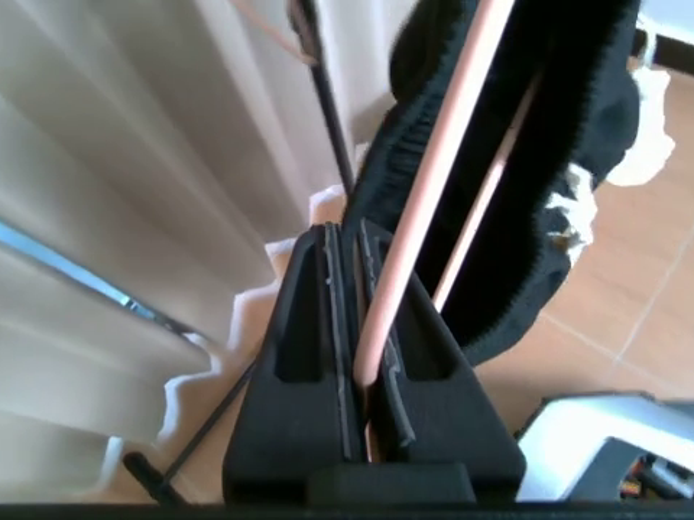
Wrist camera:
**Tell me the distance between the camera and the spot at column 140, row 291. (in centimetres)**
80.9 centimeters.

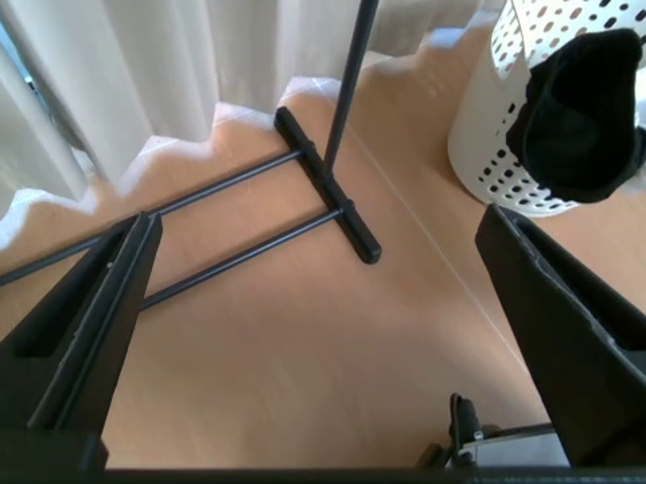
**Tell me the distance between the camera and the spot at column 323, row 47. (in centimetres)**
96.9 centimeters.

